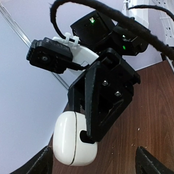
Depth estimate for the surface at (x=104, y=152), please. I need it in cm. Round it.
39 cm
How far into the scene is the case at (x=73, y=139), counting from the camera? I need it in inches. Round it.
4 in
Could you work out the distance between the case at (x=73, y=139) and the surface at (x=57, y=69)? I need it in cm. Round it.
9 cm
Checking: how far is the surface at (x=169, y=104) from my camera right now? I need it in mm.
363 mm
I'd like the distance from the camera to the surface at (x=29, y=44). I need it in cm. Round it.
77 cm
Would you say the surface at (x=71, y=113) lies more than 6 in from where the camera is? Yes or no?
no
